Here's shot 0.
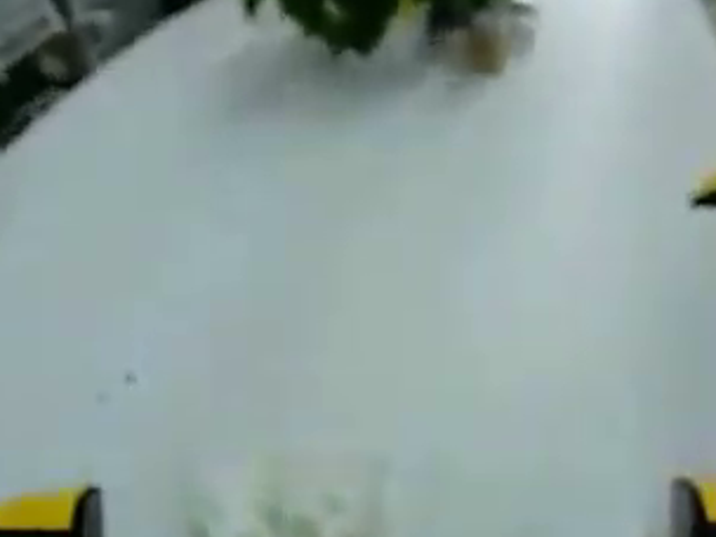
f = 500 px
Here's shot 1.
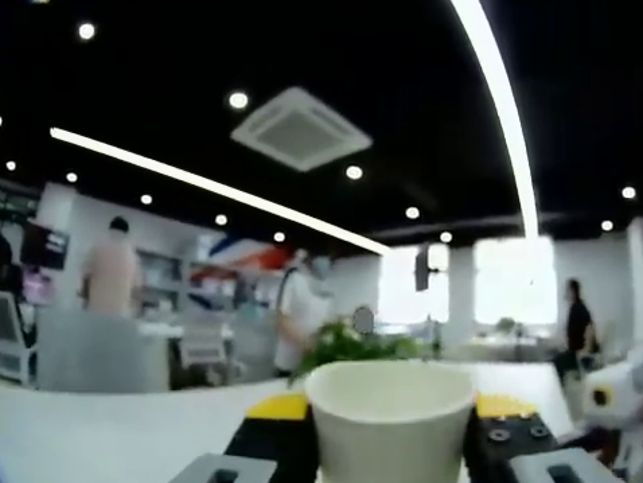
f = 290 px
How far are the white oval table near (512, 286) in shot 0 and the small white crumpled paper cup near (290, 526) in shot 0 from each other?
~0.274 m
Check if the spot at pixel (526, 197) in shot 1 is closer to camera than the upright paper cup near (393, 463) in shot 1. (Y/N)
N
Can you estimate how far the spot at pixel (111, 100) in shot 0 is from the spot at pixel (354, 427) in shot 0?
~0.728 m
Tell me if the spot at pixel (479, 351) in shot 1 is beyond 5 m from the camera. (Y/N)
N
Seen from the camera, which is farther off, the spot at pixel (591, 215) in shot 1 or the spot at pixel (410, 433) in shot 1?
the spot at pixel (591, 215) in shot 1
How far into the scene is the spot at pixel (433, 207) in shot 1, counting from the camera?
~4.439 m
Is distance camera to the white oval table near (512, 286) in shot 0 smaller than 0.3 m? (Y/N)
N
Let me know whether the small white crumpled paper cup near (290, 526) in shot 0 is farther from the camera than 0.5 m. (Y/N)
N
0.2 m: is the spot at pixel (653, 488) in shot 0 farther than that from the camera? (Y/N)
Y
